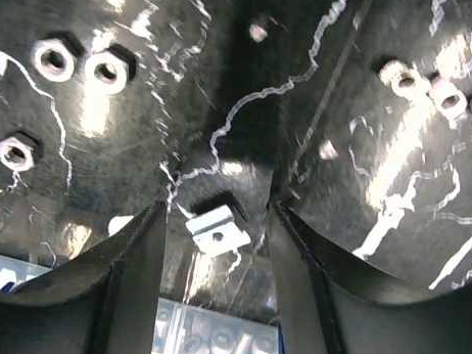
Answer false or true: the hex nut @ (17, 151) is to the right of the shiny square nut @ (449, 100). false
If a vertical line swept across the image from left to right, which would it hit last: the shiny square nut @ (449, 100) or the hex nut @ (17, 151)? the shiny square nut
